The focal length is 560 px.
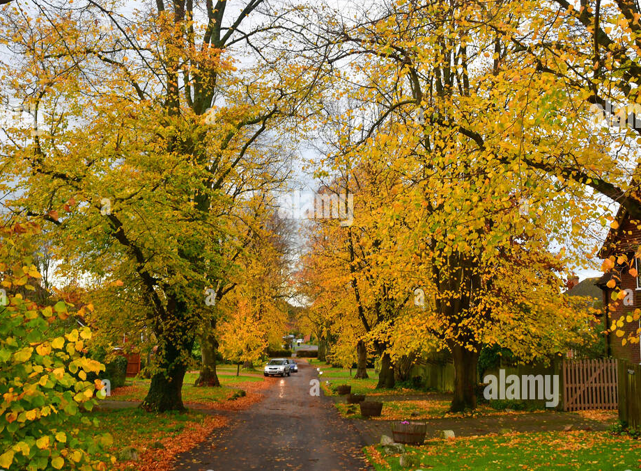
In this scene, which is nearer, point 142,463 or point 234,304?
point 142,463

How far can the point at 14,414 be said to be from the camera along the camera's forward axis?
489 cm

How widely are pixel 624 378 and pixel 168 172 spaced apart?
13.5 meters

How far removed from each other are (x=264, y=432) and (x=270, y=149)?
14.8m

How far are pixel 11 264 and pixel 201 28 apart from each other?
627 inches

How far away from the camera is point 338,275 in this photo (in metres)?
29.6

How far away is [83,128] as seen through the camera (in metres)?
16.2

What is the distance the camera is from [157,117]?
52.1ft

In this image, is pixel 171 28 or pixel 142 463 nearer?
pixel 142 463

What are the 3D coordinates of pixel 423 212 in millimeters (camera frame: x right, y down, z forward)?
(2504, -556, 13637)

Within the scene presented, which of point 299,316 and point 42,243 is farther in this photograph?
point 299,316

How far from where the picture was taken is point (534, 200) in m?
9.41

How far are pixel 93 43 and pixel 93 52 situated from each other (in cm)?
330

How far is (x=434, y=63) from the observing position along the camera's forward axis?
39.8 feet

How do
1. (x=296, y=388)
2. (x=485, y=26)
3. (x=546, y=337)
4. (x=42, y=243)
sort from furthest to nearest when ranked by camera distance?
(x=296, y=388)
(x=546, y=337)
(x=42, y=243)
(x=485, y=26)

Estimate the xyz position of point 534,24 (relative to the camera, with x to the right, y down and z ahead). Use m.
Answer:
(3.90, -3.86, 10.33)

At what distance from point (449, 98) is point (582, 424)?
10874 mm

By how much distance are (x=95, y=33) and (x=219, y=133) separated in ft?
15.8

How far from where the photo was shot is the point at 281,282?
49.1 m

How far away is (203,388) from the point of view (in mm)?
31872

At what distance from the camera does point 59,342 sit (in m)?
4.96

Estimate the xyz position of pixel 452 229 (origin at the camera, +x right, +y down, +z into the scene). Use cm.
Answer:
(253, -11, 1079)

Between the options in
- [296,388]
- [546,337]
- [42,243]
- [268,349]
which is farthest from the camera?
[268,349]
